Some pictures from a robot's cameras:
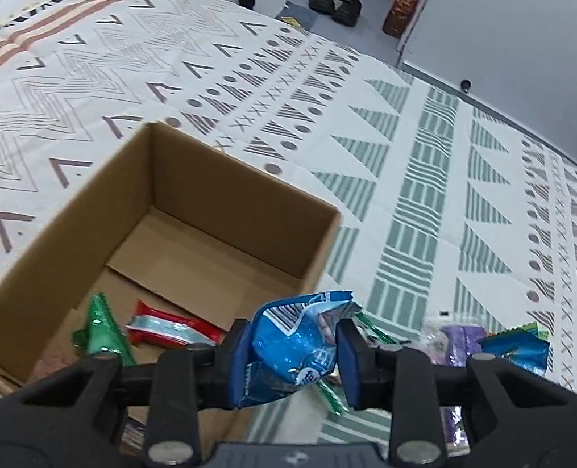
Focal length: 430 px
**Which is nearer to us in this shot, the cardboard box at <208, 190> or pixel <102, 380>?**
pixel <102, 380>

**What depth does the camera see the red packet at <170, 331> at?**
11 in

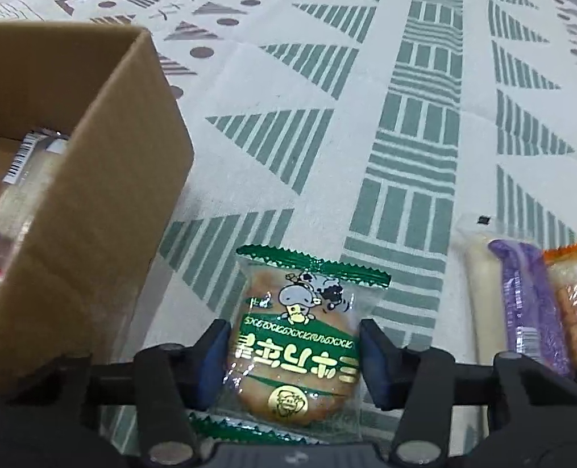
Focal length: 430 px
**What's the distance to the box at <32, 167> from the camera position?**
7 in

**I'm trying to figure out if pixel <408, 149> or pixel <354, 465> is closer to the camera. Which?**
pixel <354, 465>

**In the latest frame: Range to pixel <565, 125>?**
11 in

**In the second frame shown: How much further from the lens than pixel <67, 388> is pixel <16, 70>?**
3 in

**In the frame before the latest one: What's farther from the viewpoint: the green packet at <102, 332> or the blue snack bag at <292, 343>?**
the green packet

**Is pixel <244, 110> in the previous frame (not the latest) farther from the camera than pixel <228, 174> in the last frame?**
yes

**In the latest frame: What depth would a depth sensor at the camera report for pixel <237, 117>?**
10 in

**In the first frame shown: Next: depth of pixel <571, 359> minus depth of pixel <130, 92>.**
-3 in

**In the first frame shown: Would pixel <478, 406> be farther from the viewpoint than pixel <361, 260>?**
no

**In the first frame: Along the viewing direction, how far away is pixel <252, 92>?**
20 in

